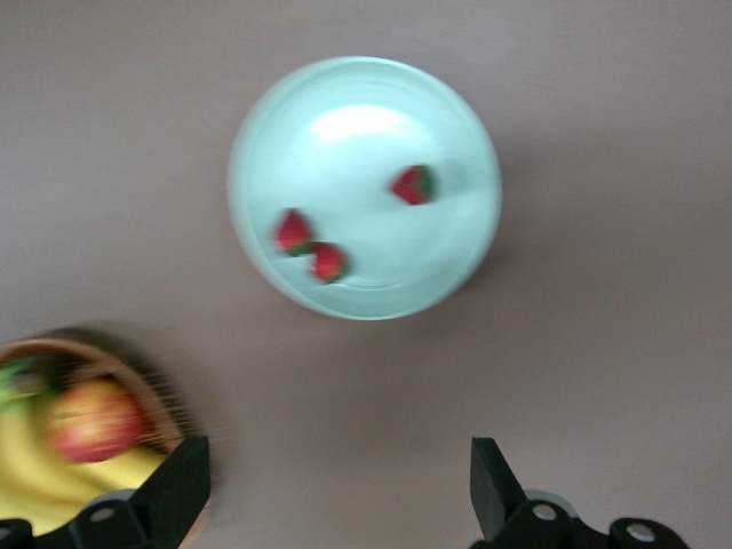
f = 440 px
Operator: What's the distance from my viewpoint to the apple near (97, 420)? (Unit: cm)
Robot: 39.0 cm
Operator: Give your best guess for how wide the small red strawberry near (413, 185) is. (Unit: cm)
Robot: 3.0 cm
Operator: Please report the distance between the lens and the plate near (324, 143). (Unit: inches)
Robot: 13.5 in
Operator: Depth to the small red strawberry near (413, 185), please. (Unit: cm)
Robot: 31.8 cm
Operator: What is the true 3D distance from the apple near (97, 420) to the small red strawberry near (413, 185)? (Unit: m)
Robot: 0.341 m
